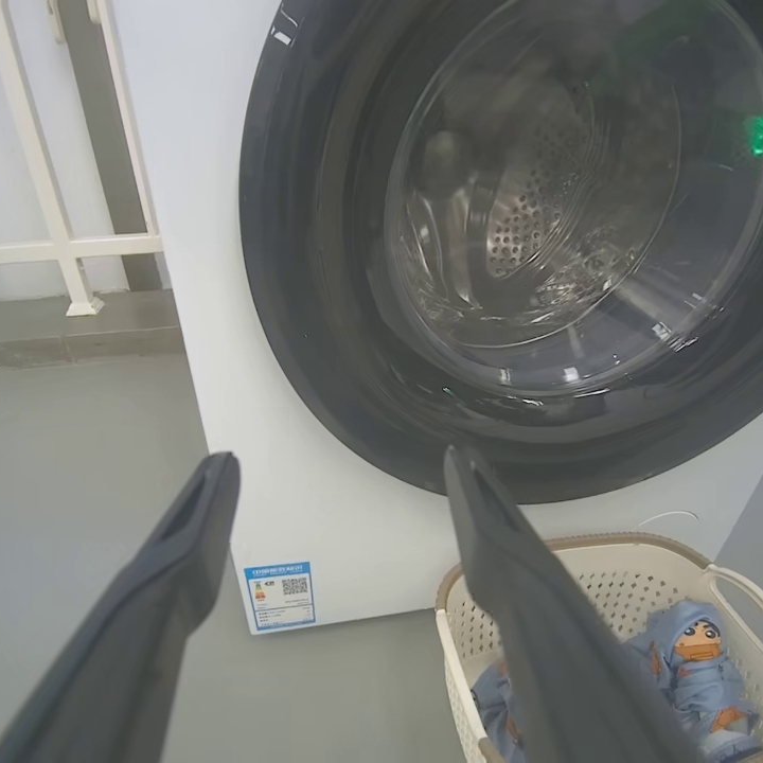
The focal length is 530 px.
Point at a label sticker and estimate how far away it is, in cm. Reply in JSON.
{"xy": [279, 584], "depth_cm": 50.6}
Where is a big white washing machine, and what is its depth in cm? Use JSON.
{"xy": [533, 210], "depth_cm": 42.2}
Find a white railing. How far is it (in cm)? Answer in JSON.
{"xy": [63, 250], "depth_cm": 91.7}
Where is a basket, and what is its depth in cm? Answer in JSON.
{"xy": [637, 570], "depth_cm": 53.6}
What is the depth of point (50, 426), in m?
0.843
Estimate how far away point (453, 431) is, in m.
0.423
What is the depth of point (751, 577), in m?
0.628
